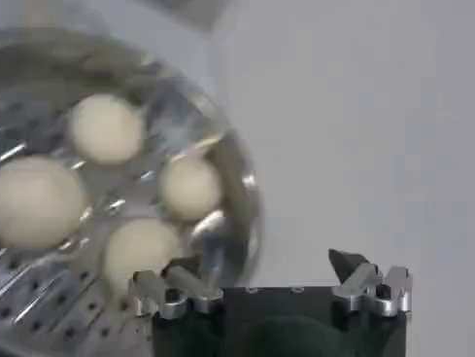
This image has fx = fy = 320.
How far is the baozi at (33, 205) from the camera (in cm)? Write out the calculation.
Real size ≈ 7.4 cm
Edges: (20, 158), (45, 247)
Size in the image = sqrt((45 - 20)^2 + (247 - 158)^2) = 92 px
Depth = focal length * real size / size in the image = 320 * 7.4 / 92 = 25.7 cm
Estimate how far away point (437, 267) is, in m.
0.371
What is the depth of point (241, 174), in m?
0.366
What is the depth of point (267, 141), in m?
0.631
